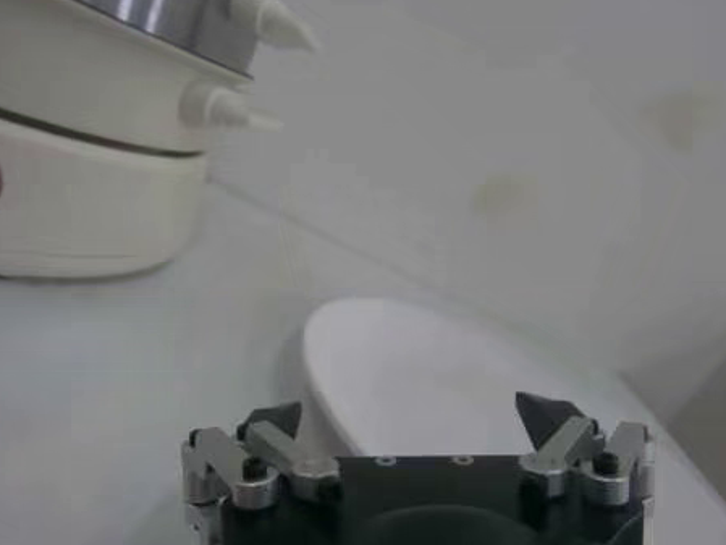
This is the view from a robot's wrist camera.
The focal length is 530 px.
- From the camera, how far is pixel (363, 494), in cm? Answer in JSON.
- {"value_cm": 14.9}
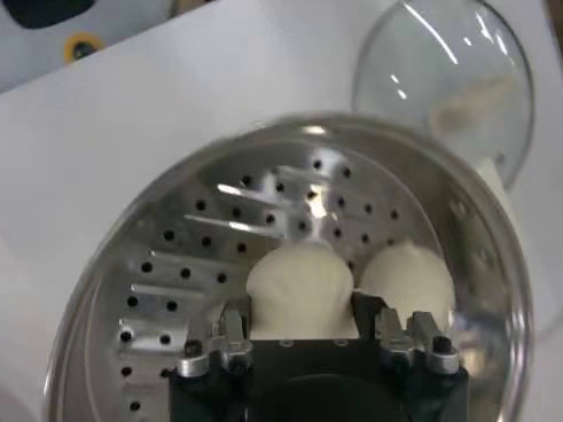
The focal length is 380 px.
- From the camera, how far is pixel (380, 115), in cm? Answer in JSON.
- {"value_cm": 45.8}
